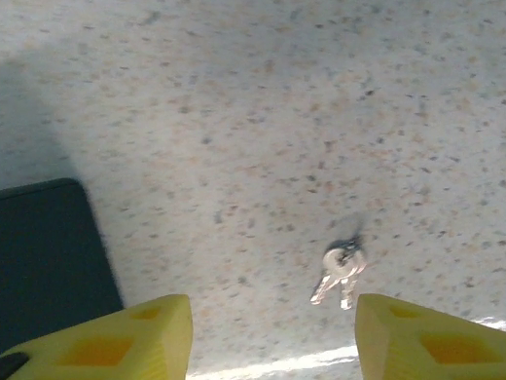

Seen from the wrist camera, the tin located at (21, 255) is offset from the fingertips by 9.6 centimeters left.
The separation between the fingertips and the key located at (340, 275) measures 8.5 centimeters.
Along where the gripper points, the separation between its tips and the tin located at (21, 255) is 4.8 centimeters.
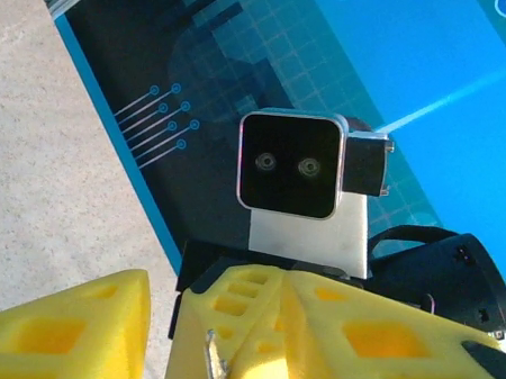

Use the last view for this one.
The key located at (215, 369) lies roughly 2.0 centimeters from the fingertips.
